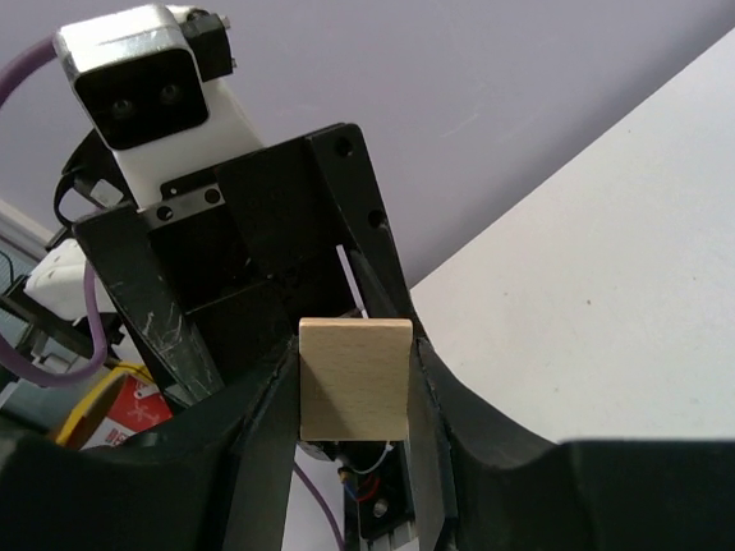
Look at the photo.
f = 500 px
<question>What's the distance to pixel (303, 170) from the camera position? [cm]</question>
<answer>21.1 cm.</answer>
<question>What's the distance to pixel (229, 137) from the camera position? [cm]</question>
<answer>20.9 cm.</answer>
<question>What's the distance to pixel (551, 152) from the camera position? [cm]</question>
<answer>73.7 cm.</answer>
